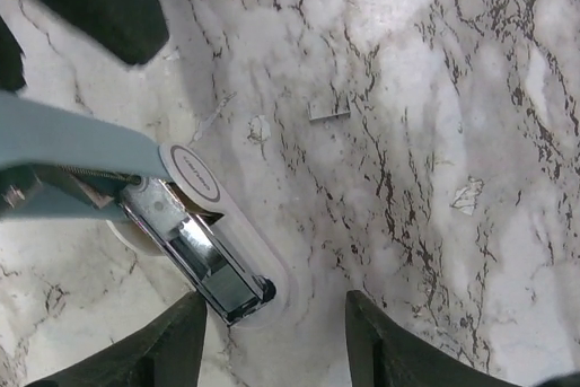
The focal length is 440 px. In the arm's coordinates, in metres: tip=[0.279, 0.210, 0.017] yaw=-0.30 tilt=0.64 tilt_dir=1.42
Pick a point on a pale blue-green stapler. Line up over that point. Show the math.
Pale blue-green stapler: pixel (12, 156)
Spot straight below the gripper: (280, 296)
Error right in the image ≈ -0.036 m
Error up in the image ≈ 0.052 m
Image right, in the arm's axes = (cos(yaw), sin(yaw)) = (cos(-0.30), sin(-0.30)) = (0.955, -0.296)
Image up, in the arm's axes = (-sin(yaw), cos(yaw)) = (0.296, 0.955)
Move = error right × image right + error up × image up = -0.036 × (0.955, -0.296) + 0.052 × (0.296, 0.955) = (-0.019, 0.060) m
Goal = tip + move = (0.279, 0.210) + (-0.019, 0.060) = (0.260, 0.270) m
Distance to move = √((-0.019)² + 0.060²) = 0.063 m
Lined up before the move (within 0.02 m)? 0.063 ≥ 0.02, so no
